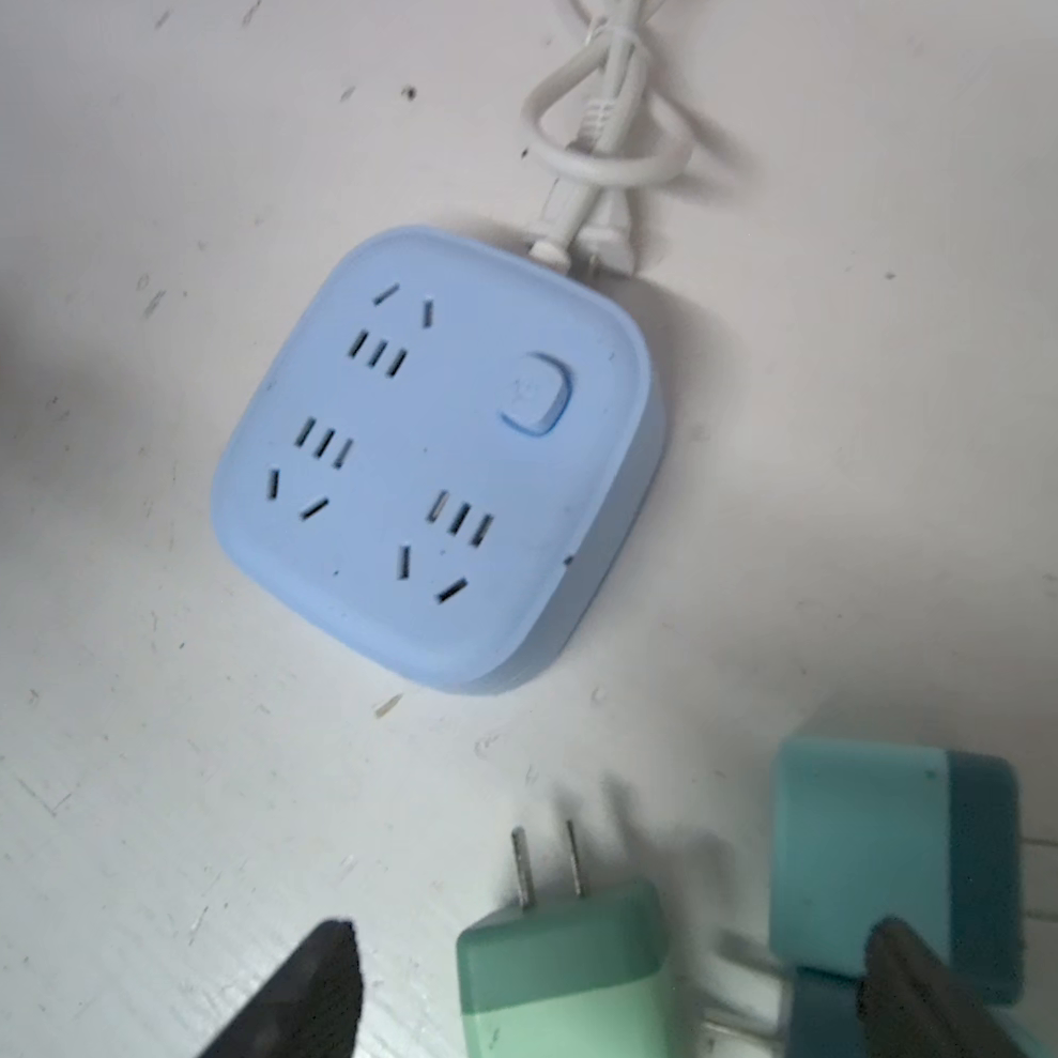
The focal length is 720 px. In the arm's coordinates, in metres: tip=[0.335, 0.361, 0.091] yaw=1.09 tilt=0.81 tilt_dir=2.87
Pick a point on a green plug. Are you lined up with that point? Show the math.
Green plug: at (562, 970)
Spot straight below the gripper: (677, 888)
Error right in the image ≈ -0.020 m
Error up in the image ≈ -0.012 m
Image right, in the arm's axes = (cos(yaw), sin(yaw)) = (cos(1.09), sin(1.09)) = (0.462, 0.887)
Image up, in the arm's axes = (-sin(yaw), cos(yaw)) = (-0.887, 0.462)
Move = error right · image right + error up · image up = -0.020 · (0.462, 0.887) + (-0.012) · (-0.887, 0.462) = (0.001, -0.023) m
New position = tip + move = (0.335, 0.361) + (0.001, -0.023) = (0.336, 0.338) m
Distance to move = √(0.001² + (-0.023)²) = 0.023 m
Lined up (within 0.02 m)? 0.023 ≥ 0.02, so no
